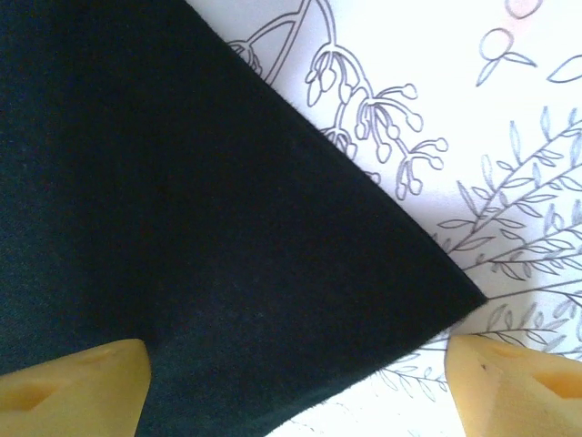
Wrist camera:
depth of point (56, 55)
In inches, please. Answer: ~3.2 in
I want to know how far point (257, 22) is from the camera. In inches, please. Answer: ~2.9 in
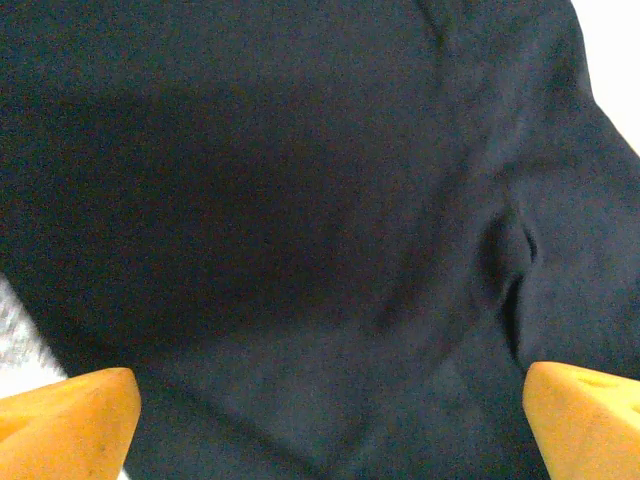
depth of point (614, 52)
In inches, please. Answer: ~8.6 in
I want to know how far point (36, 412) is from the camera. In inches, please. Answer: ~2.8 in
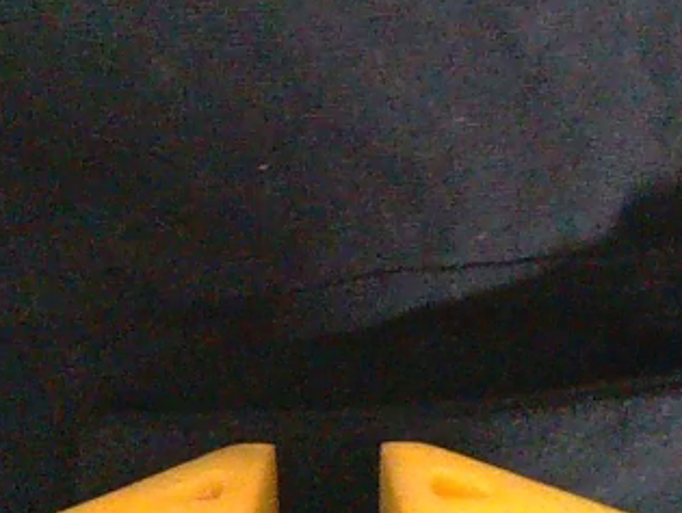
depth of point (169, 193)
In inches, please. Answer: ~3.9 in
I want to know how far point (105, 148) is from the camera. In inches, please. Answer: ~3.8 in
